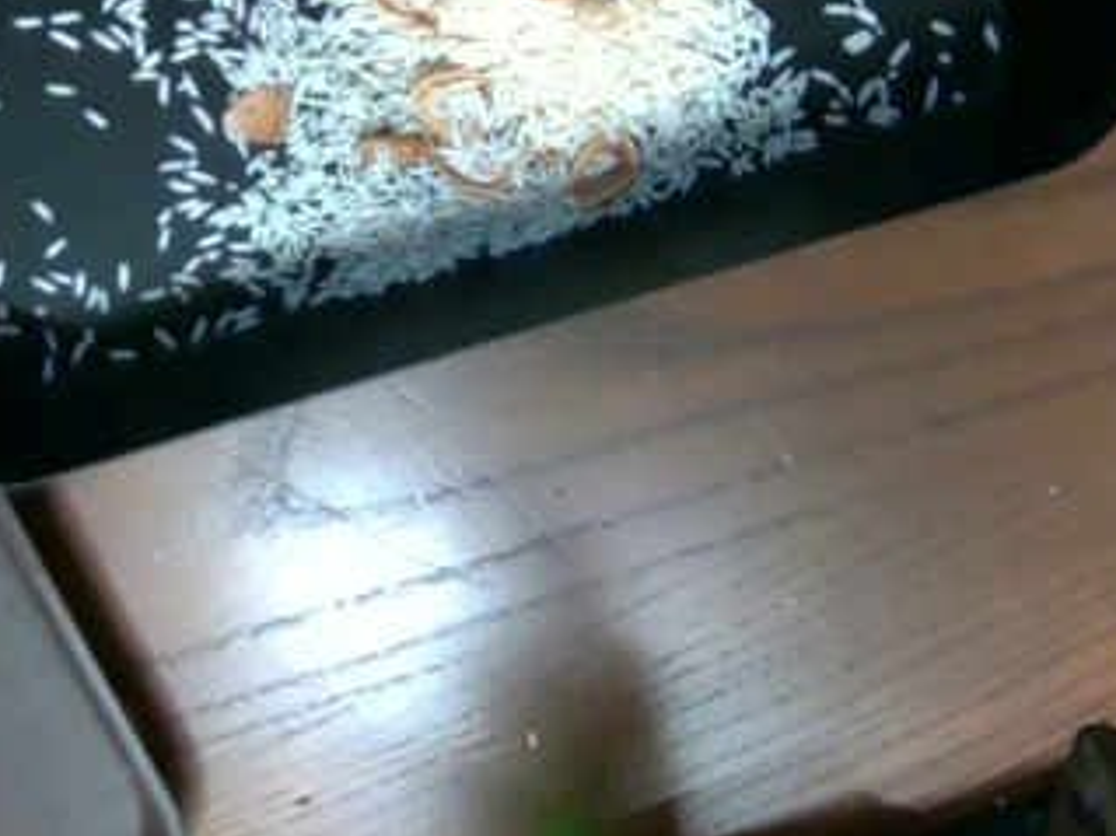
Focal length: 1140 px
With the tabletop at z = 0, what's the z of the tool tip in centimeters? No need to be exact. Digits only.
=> 19
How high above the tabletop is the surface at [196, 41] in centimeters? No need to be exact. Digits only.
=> 0
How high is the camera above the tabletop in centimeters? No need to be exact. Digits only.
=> 27
